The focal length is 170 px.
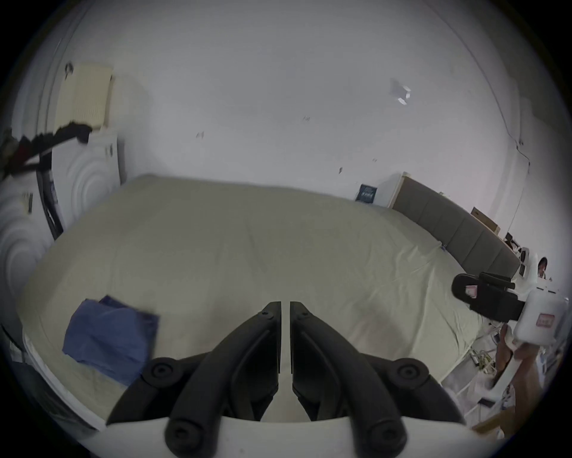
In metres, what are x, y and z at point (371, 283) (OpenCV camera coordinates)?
(0.266, 0.168, 0.468)

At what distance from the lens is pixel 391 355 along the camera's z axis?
0.269m

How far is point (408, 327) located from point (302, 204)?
71.5cm

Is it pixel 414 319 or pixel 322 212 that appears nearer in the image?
pixel 414 319

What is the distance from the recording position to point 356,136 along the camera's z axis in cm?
101.4

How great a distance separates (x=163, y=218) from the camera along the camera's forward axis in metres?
0.478

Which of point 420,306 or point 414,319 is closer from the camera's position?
point 414,319

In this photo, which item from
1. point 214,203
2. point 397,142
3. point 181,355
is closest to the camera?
point 181,355

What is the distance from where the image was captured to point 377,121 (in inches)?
37.95

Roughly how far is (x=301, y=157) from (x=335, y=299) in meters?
0.927

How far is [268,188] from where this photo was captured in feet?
3.180

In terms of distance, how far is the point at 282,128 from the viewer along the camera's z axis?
929mm

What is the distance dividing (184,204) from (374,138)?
1292mm

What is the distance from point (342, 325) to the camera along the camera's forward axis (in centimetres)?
33.0

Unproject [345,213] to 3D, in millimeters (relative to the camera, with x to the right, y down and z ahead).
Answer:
(333, -93, 914)

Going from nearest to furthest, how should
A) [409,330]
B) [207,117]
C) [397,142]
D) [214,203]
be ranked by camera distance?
[409,330] < [214,203] < [207,117] < [397,142]

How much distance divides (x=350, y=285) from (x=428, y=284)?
41.9 cm

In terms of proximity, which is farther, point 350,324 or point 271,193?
point 271,193

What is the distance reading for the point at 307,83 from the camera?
0.781 m

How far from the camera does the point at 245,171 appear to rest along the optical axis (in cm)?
103.8

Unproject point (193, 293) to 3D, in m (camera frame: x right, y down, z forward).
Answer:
(-0.196, 0.136, 0.309)

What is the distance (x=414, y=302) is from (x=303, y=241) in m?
0.445

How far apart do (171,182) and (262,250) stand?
0.665 meters
